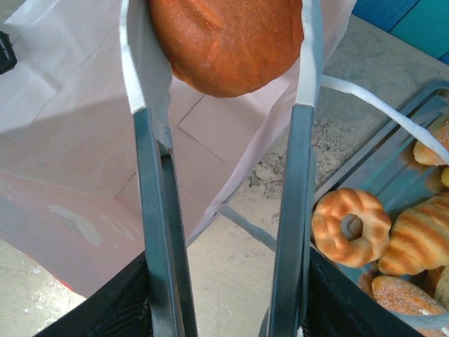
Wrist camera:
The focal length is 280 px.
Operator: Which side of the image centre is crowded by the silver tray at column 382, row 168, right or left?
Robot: Right
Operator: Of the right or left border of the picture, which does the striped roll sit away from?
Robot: Left
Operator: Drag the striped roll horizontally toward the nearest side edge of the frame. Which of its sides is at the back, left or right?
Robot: Left
